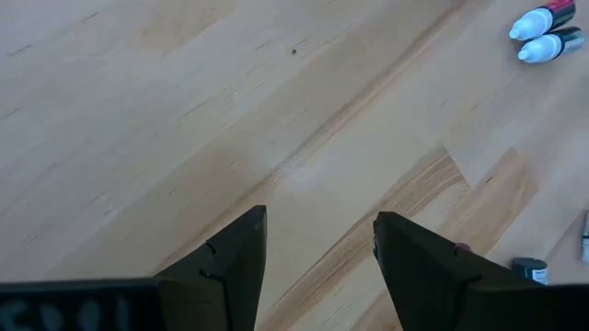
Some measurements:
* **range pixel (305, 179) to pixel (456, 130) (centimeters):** 10.9
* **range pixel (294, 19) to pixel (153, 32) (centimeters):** 7.2
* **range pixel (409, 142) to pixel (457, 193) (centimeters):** 5.1
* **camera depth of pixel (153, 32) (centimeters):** 14.0
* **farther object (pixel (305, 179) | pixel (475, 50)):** pixel (475, 50)
